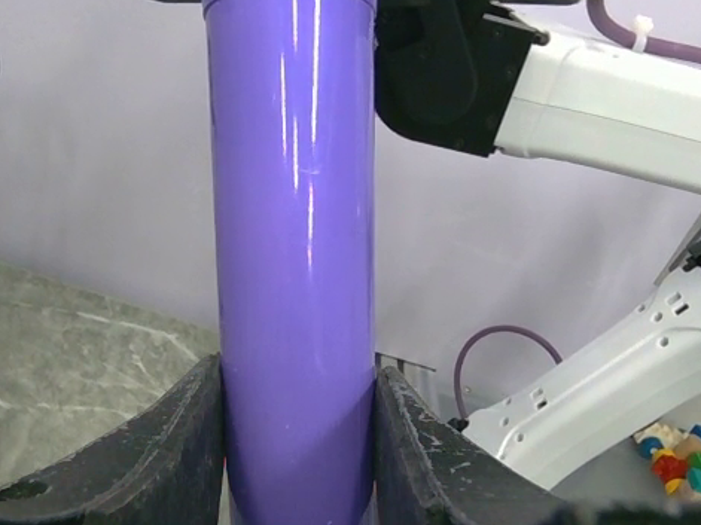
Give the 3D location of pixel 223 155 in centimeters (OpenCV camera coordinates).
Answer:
(-2.5, -2.1, 12.7)

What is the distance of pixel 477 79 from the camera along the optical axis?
270mm

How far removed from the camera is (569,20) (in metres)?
0.599

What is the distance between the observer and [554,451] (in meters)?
0.419

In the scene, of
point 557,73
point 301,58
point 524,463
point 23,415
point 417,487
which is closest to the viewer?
point 417,487

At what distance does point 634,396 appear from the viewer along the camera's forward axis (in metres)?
0.395

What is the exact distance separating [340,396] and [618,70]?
23.1 centimetres

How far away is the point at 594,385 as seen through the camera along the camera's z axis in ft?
1.324

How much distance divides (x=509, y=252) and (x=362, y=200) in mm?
603

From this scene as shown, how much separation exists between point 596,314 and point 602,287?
36mm

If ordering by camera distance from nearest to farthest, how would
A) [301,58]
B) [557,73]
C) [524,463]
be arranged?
[301,58] < [557,73] < [524,463]

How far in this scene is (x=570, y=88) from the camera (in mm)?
291

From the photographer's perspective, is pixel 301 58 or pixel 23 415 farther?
pixel 23 415

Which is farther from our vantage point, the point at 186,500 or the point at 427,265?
the point at 427,265

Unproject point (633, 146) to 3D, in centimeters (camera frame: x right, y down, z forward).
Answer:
(13.3, -5.4, 30.8)

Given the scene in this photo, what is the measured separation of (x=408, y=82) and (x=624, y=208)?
1.614 ft

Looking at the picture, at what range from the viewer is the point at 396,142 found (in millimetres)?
645

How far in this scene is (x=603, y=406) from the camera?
401 millimetres

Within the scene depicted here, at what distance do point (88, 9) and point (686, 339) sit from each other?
553 millimetres

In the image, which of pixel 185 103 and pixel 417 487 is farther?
pixel 185 103

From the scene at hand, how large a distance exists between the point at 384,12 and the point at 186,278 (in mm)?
521

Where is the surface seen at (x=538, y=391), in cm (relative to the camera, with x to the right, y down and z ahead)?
(12.8, 8.9, 43.8)

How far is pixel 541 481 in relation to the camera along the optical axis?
430 mm
